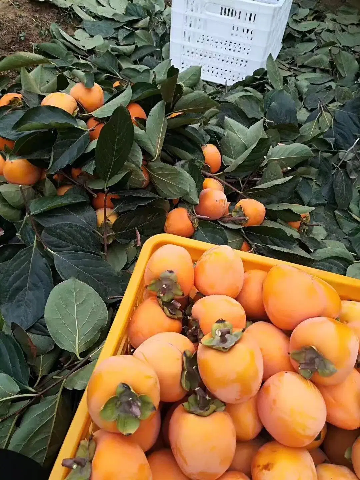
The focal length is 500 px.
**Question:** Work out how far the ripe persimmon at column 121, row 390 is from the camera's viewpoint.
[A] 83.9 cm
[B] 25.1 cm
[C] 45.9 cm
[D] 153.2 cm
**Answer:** [C] 45.9 cm

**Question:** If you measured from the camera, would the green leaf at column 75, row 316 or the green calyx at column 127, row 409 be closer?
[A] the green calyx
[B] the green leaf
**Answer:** [A] the green calyx

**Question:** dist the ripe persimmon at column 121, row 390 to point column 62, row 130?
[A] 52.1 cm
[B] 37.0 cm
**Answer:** [A] 52.1 cm

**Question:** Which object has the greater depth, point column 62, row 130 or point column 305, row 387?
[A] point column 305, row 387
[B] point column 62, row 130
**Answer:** [B] point column 62, row 130

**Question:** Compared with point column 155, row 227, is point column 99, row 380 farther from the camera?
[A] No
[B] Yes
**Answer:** [A] No

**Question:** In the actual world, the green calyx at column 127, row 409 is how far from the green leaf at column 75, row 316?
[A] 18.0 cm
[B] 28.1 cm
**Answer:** [B] 28.1 cm

